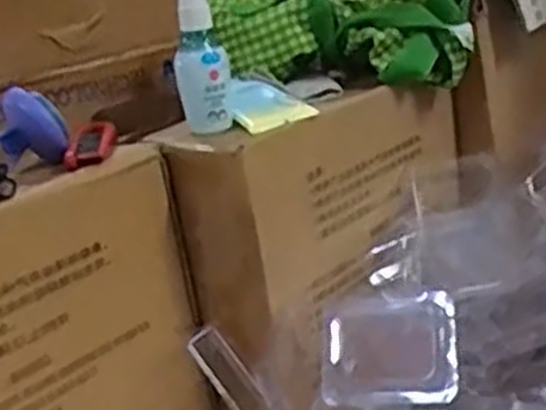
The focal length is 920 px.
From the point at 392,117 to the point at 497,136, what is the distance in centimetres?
12.2

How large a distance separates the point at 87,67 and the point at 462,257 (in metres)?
0.385

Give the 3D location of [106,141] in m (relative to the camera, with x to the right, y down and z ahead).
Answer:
(-0.119, -0.046, 0.659)

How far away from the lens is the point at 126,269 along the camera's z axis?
640 mm

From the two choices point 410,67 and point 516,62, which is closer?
point 410,67

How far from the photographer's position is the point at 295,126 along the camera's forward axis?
26.30 inches

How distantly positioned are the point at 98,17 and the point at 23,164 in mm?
242

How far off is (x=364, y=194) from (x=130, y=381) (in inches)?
9.28

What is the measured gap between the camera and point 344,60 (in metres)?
0.786

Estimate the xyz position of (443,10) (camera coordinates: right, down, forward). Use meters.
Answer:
(0.139, -0.159, 0.744)

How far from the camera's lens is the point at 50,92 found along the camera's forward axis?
0.812 m

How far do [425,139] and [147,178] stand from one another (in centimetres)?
27.4

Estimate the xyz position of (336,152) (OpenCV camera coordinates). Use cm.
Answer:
(4.9, -4.0, 70.6)

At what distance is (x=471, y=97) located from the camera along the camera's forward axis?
0.814 m

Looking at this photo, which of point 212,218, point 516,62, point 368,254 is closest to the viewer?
point 212,218

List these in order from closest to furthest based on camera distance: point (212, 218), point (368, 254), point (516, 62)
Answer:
point (212, 218) → point (368, 254) → point (516, 62)

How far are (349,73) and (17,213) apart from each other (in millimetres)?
345

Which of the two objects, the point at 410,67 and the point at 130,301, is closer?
the point at 130,301

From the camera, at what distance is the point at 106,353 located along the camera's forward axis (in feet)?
2.082

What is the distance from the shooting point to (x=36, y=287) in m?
0.585

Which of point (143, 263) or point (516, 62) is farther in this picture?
point (516, 62)

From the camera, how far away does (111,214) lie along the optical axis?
24.52 inches

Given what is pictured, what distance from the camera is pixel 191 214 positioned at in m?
0.670
